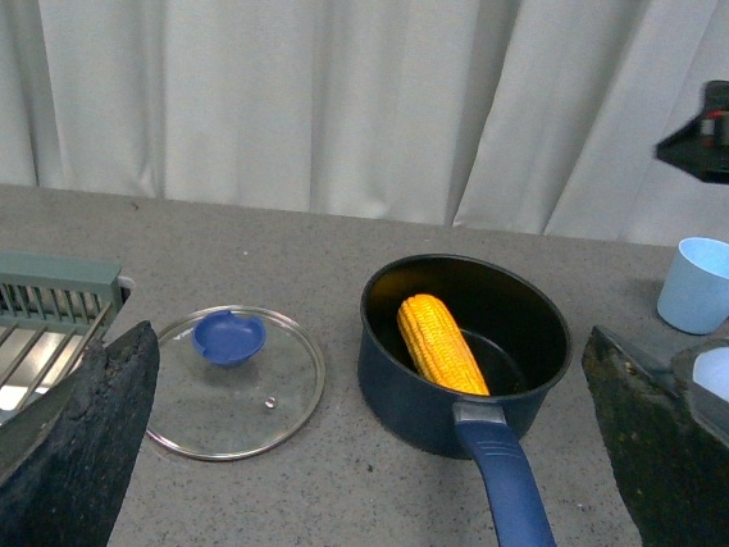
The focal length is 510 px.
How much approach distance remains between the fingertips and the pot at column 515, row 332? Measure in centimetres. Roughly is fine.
~29 cm.
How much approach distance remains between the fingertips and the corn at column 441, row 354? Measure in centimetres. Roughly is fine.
~25 cm.
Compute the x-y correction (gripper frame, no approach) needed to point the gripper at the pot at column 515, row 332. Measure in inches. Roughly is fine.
Right by 7 in; down by 9 in.
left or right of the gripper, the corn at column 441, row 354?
Right.
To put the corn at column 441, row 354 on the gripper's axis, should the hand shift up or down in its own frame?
Down.
